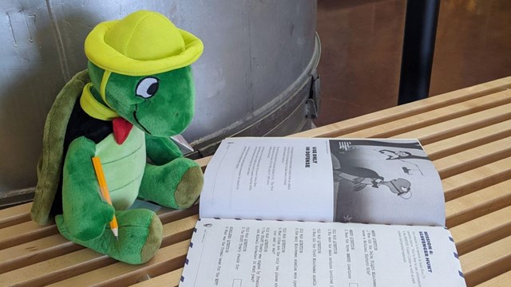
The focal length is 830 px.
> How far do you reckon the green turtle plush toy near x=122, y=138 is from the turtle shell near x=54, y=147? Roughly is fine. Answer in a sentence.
The distance of the green turtle plush toy near x=122, y=138 from the turtle shell near x=54, y=147 is about 72 millimetres.
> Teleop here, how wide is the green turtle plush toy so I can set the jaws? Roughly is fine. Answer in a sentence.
Edge to edge, the green turtle plush toy spans 169 millimetres.
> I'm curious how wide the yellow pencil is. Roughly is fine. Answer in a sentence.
The true width of the yellow pencil is 7 millimetres.
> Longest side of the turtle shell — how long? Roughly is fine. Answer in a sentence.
Based on the photo, the length of the turtle shell is estimated at 166 millimetres.
